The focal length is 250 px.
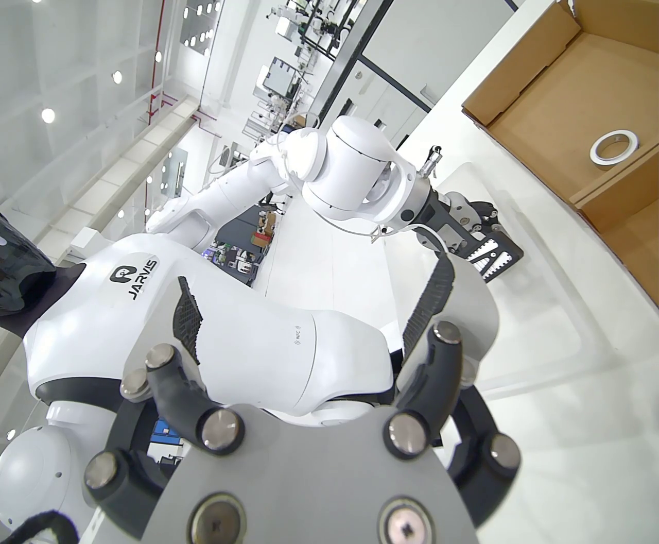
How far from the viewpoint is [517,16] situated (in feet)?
1.574

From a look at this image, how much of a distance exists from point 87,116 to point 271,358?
5.773m

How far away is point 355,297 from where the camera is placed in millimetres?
2008

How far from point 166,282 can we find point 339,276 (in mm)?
2097

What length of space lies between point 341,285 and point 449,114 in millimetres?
1827

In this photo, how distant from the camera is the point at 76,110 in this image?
12.088 ft

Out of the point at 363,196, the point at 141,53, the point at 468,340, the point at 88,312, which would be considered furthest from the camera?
the point at 141,53

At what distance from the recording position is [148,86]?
16.011 ft

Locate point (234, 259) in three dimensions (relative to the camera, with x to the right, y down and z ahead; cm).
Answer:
(-158.2, -4.2, 466.5)

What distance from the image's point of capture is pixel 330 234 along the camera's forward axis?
3000mm

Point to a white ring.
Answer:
(614, 147)

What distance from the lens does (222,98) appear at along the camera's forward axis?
213.14 inches

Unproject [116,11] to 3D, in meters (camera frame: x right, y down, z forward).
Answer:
(-3.126, -3.913, 3.427)

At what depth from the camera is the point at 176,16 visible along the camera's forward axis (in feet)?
14.251

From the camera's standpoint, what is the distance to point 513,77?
40.0 cm

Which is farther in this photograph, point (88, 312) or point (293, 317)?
point (293, 317)

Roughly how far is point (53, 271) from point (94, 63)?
17.804 feet

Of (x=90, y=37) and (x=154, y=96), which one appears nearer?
(x=90, y=37)
